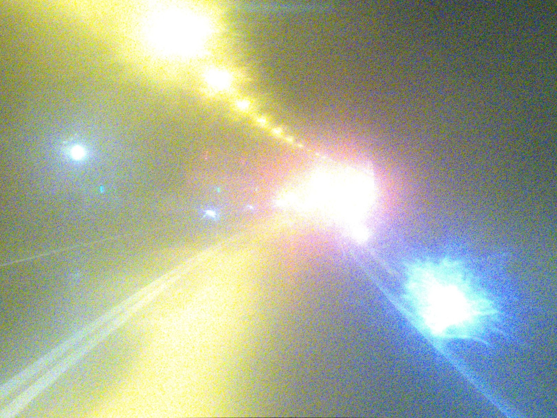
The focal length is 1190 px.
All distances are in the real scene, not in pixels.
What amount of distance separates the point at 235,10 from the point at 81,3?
11.2ft

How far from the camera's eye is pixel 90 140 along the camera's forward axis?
4490 cm

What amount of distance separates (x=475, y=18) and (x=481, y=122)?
2.47 meters

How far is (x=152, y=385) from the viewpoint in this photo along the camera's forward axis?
30.4 feet

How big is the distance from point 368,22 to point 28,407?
1885 cm

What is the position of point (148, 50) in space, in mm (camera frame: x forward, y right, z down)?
(30748, -3366, -4067)

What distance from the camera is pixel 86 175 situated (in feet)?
148

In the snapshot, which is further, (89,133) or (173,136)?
(173,136)

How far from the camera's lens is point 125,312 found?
14.5 metres

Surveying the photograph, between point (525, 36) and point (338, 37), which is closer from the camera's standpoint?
point (525, 36)

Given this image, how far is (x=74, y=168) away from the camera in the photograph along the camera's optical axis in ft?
148

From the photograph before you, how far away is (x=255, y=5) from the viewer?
24.5 m

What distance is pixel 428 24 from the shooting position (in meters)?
23.9

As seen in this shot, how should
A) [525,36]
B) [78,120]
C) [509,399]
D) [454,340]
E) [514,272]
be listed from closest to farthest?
[509,399] < [454,340] < [525,36] < [514,272] < [78,120]

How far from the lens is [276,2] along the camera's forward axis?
2448 centimetres

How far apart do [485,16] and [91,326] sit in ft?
28.0

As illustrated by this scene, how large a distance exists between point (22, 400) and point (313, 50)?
23312 millimetres

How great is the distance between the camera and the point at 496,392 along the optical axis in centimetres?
906

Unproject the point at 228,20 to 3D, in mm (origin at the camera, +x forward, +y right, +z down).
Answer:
(25473, -1069, -4013)

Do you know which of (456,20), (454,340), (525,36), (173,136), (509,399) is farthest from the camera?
(173,136)

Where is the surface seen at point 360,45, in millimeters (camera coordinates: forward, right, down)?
(29830, 2053, -4065)

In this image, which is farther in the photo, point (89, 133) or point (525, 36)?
point (89, 133)

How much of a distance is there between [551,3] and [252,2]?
1110cm
